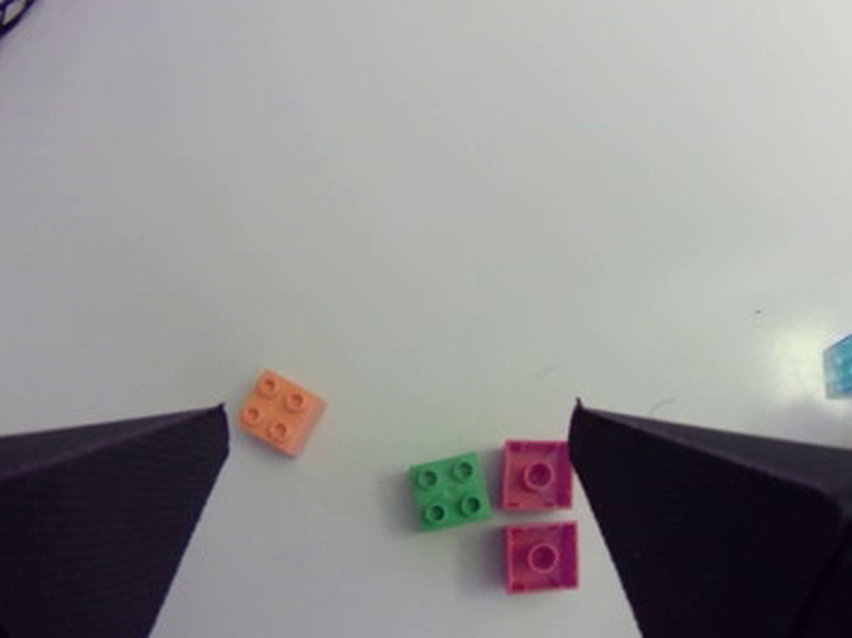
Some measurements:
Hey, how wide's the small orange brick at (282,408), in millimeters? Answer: 35 millimeters
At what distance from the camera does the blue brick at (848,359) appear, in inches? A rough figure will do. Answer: 9 inches
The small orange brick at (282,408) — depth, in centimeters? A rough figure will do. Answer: 25 centimeters
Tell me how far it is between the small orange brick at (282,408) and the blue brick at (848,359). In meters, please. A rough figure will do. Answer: 0.31 meters
